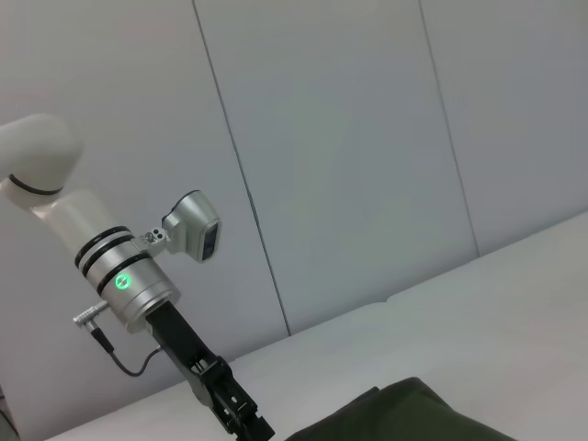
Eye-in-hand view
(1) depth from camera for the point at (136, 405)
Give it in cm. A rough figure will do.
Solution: I'd estimate 78cm.
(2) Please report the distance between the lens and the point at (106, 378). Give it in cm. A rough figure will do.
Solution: About 80cm from the camera.
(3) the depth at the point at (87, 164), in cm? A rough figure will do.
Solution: The depth is 80cm.
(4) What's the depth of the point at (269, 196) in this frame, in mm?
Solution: 897mm, roughly.
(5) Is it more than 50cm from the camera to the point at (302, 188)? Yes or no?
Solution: Yes.
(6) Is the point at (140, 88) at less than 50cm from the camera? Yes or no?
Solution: No.
